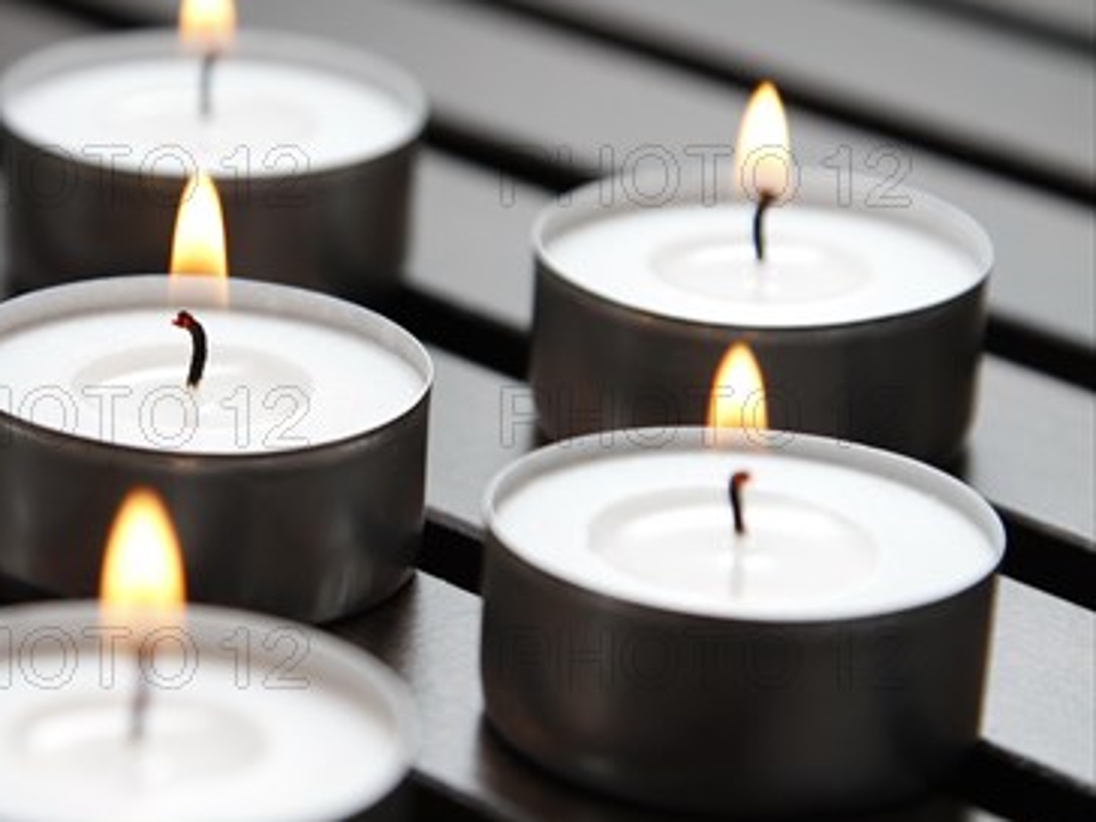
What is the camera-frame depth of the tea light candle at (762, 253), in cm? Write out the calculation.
Opposite edges: (532, 267), (993, 267)
Actual size across the view ≈ 3.9 cm
Size in the image = 993 - 532 = 461 px
Focal length ≈ 7010 px
Distance from the camera = focal length * actual size / size in the image = 7010 * 3.9 / 461 = 59.3 cm
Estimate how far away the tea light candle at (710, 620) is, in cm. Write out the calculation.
Opposite edges: (481, 620), (995, 620)
Actual size across the view ≈ 3.9 cm
Size in the image = 995 - 481 = 514 px
Distance from the camera = focal length * actual size / size in the image = 7010 * 3.9 / 514 = 53.2 cm
